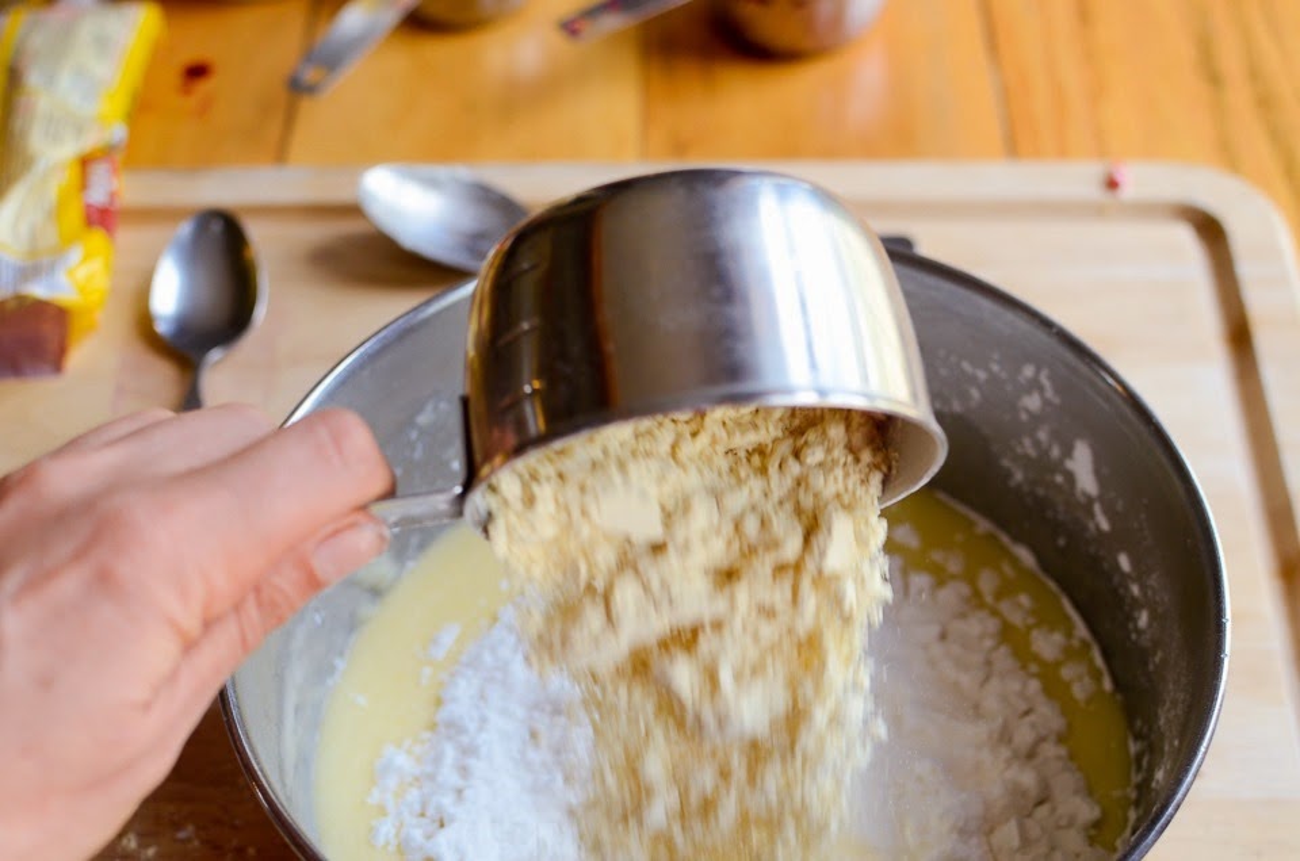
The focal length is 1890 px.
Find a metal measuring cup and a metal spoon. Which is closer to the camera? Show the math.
Metal measuring cup: at (684, 324), depth: about 36.0 cm
Metal spoon: at (206, 293), depth: about 55.4 cm
Comparison: 36.0 < 55.4
Closer: metal measuring cup
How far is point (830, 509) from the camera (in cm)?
40.5
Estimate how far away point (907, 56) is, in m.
0.64
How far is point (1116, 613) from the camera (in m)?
0.49
